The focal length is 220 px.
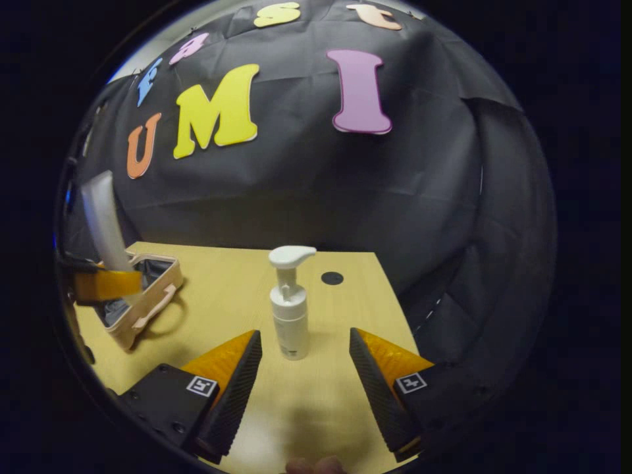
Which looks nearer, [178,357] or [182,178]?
[178,357]

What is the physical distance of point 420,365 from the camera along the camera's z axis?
0.081m

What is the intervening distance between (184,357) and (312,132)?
0.679 metres

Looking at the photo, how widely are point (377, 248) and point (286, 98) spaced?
0.623 meters

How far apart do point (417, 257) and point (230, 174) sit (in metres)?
0.715

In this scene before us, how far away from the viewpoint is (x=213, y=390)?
55 mm

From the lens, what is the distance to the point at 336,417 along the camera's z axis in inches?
7.50

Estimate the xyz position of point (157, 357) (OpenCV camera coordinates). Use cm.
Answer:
(-28.2, 23.8, 24.4)

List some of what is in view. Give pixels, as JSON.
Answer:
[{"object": "white pump bottle", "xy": [290, 309]}]

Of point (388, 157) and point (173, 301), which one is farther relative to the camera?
point (388, 157)

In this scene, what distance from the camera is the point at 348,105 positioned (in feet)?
1.676

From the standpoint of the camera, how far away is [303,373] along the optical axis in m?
0.274

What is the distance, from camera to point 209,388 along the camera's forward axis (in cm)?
5.6

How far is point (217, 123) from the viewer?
564 millimetres

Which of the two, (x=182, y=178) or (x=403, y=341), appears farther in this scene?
(x=182, y=178)

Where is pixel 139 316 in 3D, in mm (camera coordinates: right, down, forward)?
(-340, 165, 284)

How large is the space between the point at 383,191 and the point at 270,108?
0.445 m

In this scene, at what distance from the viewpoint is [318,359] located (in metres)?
0.304
